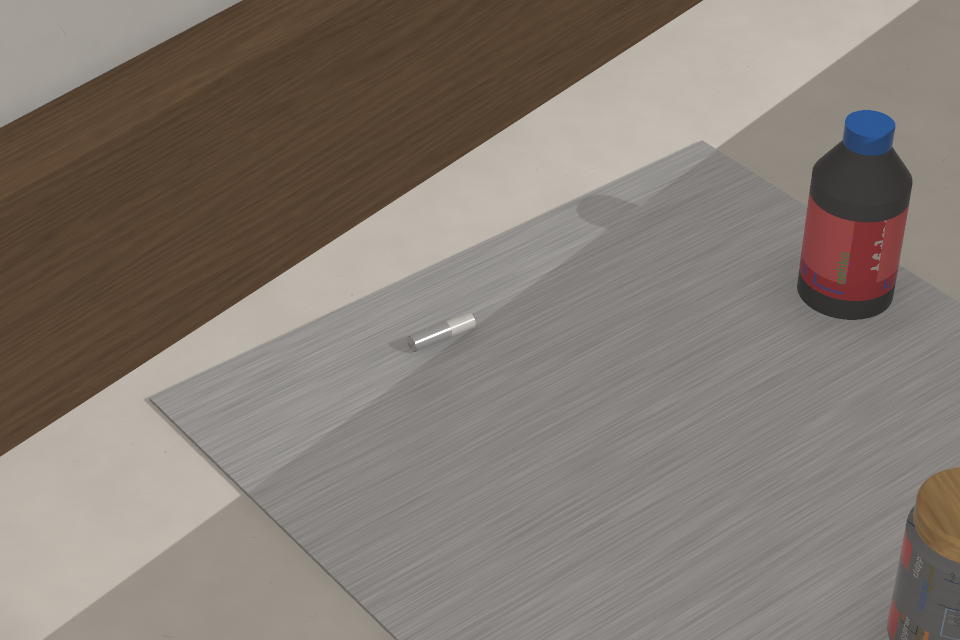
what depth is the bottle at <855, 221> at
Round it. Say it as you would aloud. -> Four feet.
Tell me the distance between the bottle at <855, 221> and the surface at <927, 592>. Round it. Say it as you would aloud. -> One foot.
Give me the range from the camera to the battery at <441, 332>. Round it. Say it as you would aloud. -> Four feet.
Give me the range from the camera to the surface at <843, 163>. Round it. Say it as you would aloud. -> Four feet.
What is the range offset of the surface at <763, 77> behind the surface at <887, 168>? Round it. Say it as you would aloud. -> One foot.
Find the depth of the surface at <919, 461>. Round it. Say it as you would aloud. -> Four feet.
